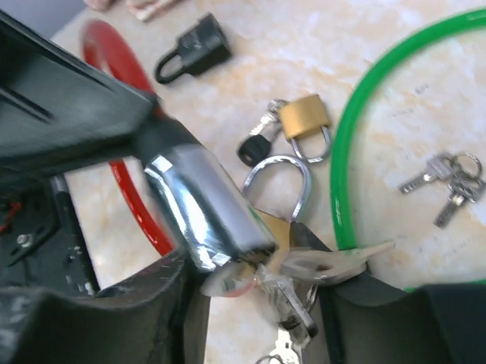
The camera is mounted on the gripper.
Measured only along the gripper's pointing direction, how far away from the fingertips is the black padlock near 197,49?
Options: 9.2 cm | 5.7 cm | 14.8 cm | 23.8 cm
23.8 cm
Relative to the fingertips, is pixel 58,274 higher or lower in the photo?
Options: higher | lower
lower
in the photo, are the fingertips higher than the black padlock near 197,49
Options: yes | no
no
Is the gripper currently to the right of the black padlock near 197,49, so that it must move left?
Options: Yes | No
Yes
